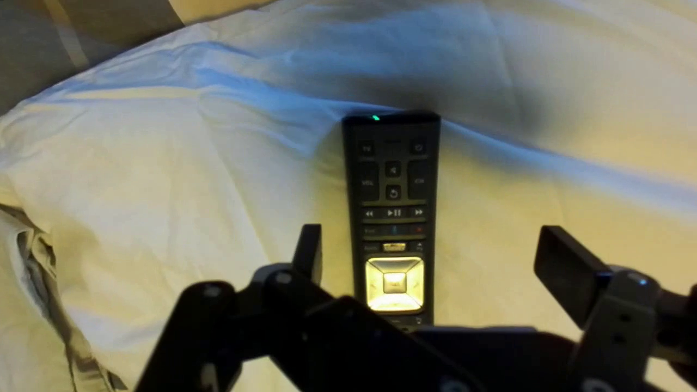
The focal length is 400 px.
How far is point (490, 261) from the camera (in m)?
0.22
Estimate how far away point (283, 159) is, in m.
0.23
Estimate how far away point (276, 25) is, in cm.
23.3
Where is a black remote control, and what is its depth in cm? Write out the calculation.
Pixel: (390, 142)
Endpoints: (350, 221), (434, 221)
Apparent size = 434 - 350 = 84 px
Physical size: about 4.3 cm
Distance = focal length * physical size / apparent size = 400 * 4.3 / 84 = 20.5 cm
